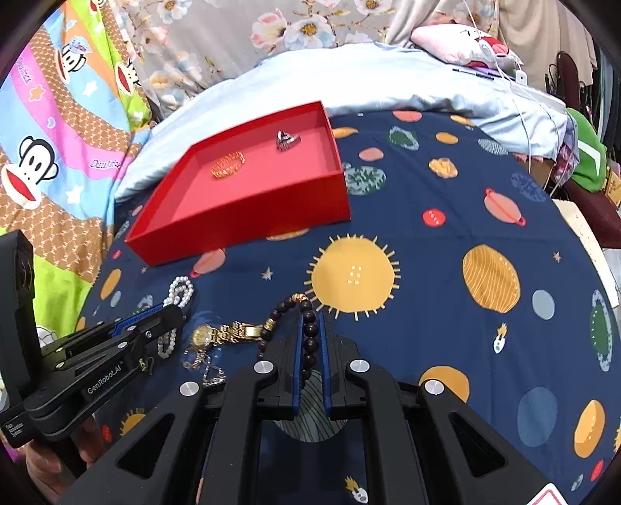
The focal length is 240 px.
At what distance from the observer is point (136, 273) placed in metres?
0.254

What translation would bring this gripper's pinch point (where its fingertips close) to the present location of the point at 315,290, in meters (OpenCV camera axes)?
(0.002, -0.015, 0.047)

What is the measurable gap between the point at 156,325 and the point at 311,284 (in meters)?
0.118

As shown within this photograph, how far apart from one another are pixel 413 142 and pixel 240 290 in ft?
0.906

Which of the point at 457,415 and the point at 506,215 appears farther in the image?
the point at 506,215

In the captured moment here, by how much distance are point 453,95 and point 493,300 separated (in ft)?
1.275

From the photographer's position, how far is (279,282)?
0.620ft

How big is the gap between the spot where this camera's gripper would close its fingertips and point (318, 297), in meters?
0.045

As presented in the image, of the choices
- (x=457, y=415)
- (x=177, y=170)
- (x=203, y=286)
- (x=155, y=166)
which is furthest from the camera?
(x=155, y=166)

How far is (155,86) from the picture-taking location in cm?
74.2

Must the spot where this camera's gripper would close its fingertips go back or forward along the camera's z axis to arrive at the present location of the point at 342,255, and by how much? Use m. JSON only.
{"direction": "forward", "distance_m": 0.059}

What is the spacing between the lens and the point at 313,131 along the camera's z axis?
346 millimetres

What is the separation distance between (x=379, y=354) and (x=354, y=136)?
0.941 ft

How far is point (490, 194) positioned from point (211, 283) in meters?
0.287

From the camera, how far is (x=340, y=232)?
0.202 m

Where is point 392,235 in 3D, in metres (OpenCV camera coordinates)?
(0.065, -0.021, 0.187)

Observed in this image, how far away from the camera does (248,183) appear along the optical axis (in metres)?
0.296

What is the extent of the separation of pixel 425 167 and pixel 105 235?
0.588 metres

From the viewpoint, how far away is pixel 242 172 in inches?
12.62

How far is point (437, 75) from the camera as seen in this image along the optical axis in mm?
411

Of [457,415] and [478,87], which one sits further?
[478,87]

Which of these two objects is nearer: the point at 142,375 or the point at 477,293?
the point at 477,293

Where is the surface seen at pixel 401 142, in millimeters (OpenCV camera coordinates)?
(119, -157, 274)

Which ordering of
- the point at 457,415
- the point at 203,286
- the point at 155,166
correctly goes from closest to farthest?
the point at 457,415, the point at 203,286, the point at 155,166

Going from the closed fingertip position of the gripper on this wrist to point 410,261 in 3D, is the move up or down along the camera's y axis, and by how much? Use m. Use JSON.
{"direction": "up", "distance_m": 0.037}

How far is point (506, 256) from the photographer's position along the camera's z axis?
0.481 ft

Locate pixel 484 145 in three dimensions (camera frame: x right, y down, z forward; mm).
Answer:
(239, -160, 240)
